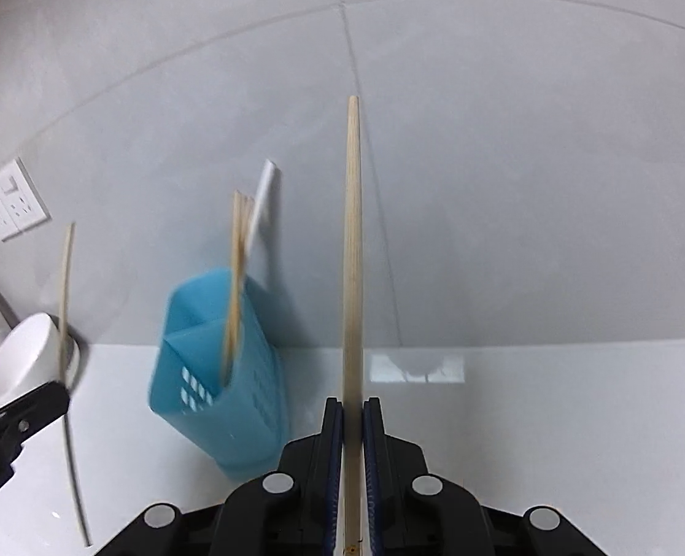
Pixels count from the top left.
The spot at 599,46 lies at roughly 174 millimetres from the camera.
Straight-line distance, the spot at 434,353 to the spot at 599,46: 336 millimetres.
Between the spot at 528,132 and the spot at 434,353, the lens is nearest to the spot at 528,132.
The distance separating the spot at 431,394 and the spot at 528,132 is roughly 260 millimetres.
